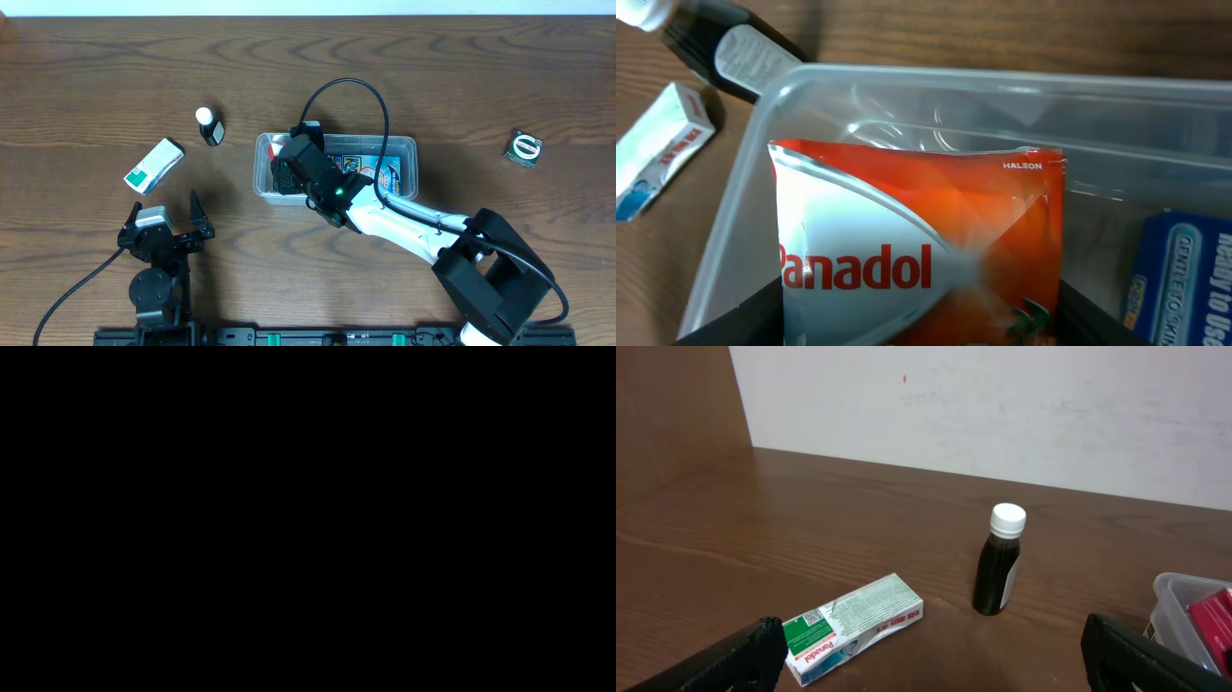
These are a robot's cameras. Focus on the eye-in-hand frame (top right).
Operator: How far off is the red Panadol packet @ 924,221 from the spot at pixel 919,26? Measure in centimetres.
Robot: It's about 17.2 cm.
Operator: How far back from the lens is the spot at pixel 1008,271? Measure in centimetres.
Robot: I'd say 6.9 cm.
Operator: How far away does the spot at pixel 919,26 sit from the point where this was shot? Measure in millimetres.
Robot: Maybe 203 mm.
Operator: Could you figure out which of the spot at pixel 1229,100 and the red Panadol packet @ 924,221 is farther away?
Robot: The spot at pixel 1229,100 is the farther one.
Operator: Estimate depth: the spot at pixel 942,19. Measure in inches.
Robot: Approximately 7.8 in.
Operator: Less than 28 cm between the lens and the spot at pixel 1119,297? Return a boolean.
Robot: True
